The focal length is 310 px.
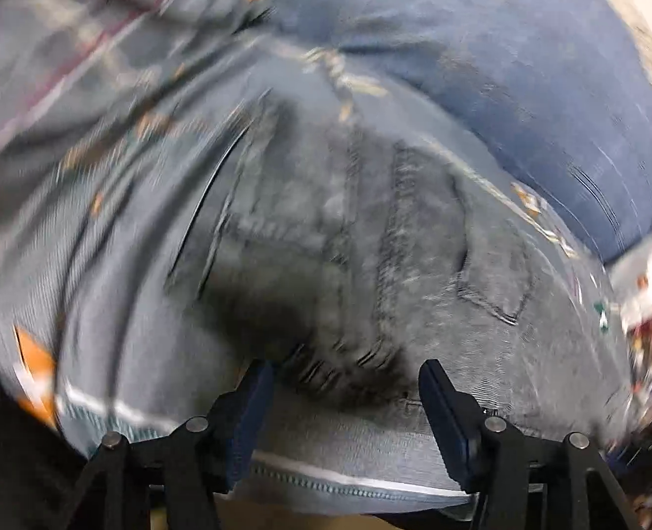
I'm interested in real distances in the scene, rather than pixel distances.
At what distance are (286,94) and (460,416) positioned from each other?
0.305 meters

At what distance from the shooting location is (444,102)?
1.375 feet

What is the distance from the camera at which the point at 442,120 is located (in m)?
0.399

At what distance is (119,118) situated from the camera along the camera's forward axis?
175 millimetres

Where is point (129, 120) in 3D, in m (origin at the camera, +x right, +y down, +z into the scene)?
(-0.156, -0.116, 0.183)

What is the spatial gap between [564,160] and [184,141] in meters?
0.619

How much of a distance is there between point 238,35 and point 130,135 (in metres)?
0.227

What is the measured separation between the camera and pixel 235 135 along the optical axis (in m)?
0.221

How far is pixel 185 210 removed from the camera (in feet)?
0.574

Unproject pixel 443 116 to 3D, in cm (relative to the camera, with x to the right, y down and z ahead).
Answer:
(18.0, -23.7, 41.0)

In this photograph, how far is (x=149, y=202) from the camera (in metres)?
0.164

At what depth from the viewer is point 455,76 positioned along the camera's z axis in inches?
14.98

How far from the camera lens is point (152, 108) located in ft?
0.648

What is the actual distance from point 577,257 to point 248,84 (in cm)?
62.0

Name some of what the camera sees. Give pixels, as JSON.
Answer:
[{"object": "grey jeans", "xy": [355, 245]}]

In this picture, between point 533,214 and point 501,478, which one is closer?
point 501,478

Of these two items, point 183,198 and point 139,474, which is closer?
point 139,474
